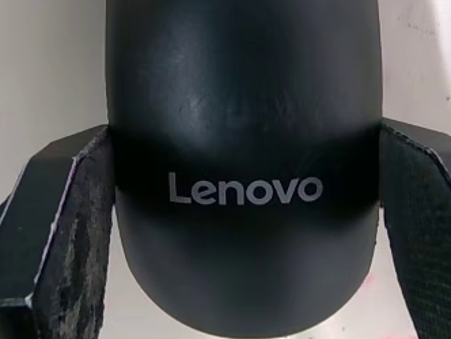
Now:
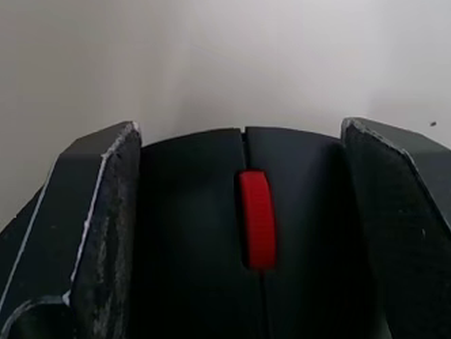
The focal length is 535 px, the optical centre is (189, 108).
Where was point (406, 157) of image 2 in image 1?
on the gripper
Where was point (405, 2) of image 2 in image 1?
out of view
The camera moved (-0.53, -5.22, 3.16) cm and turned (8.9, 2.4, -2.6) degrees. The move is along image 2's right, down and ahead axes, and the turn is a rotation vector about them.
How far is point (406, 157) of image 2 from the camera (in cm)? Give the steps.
In image 1: it moves with the camera, so can't triangulate
Depth: about 7.4 cm
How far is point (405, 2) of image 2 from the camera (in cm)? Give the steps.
In image 1: out of view, so can't triangulate
Depth: about 11.9 cm
